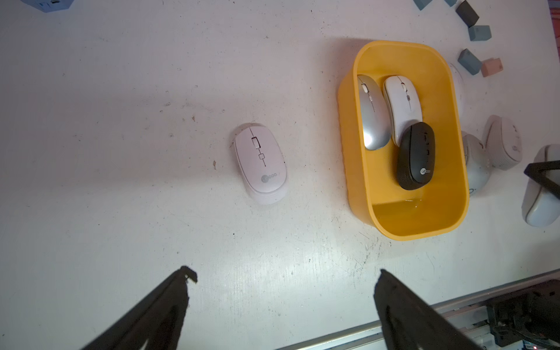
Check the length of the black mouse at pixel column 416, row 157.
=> Approximately 3.8 inches.
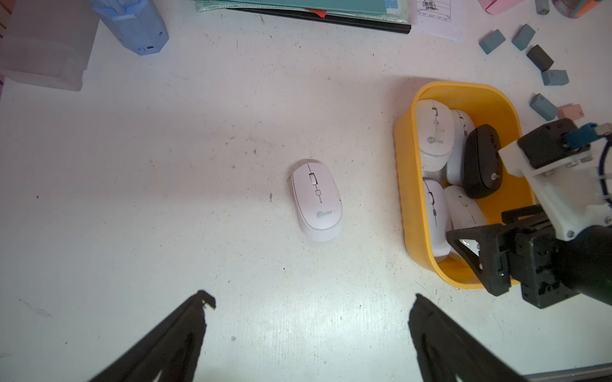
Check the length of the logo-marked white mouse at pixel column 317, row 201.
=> Approximately 4.1 inches.
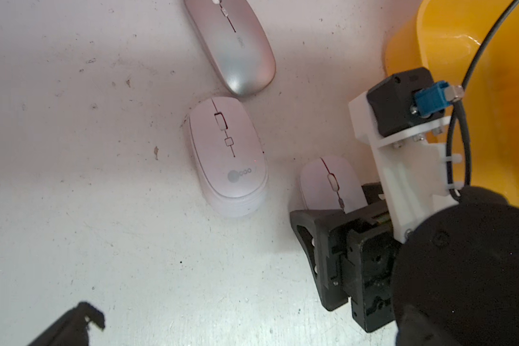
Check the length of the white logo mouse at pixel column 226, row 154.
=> Approximately 3.9 inches.
